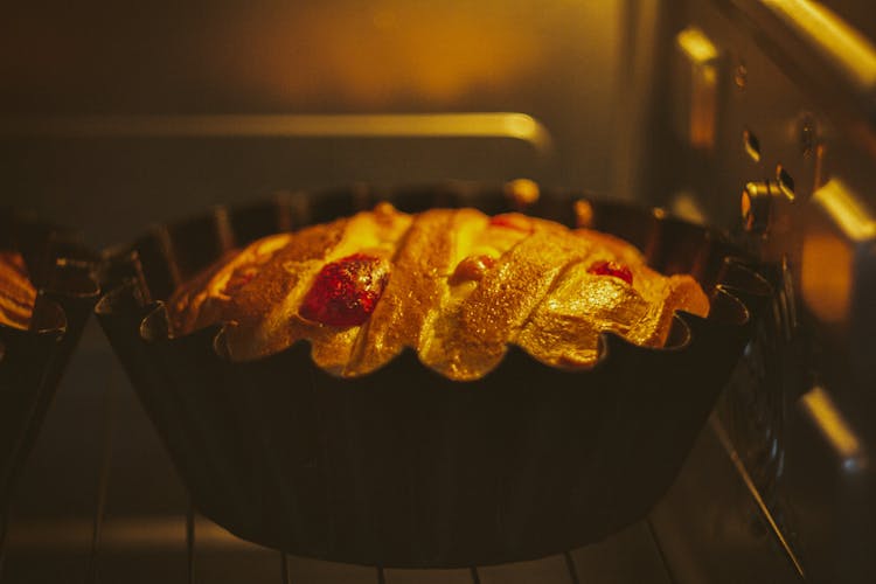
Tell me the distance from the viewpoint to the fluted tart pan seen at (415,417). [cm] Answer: 27.9 cm
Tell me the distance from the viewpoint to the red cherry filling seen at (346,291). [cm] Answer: 30.9 cm
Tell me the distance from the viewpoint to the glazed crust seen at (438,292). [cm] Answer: 30.9 cm
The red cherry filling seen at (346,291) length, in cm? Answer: 1.7 cm
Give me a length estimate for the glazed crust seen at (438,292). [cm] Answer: 9.4 cm
